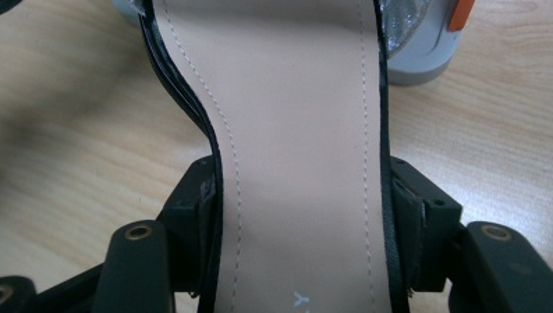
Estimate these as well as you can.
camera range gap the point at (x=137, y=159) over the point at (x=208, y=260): 0.119 m.
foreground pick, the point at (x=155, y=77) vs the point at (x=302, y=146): The point at (x=302, y=146).
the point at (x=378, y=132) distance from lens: 0.080 m.
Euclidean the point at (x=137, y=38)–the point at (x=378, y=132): 0.213 m.
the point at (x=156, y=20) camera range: 0.085 m.
